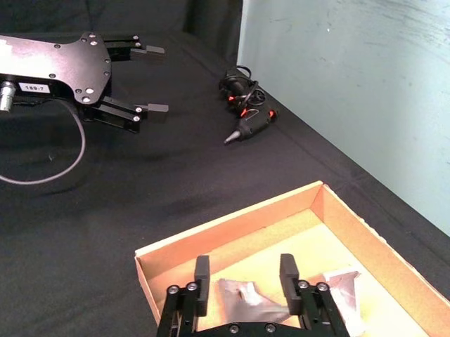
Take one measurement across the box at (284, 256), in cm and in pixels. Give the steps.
Real size: about 22.8 cm
Edge pixels: (136, 251), (406, 261)
Size in the image = sqrt((406 - 136)^2 + (261 - 251)^2) = 270 px
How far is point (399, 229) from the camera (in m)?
0.318
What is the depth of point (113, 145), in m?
0.346
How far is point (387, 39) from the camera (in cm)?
57.9
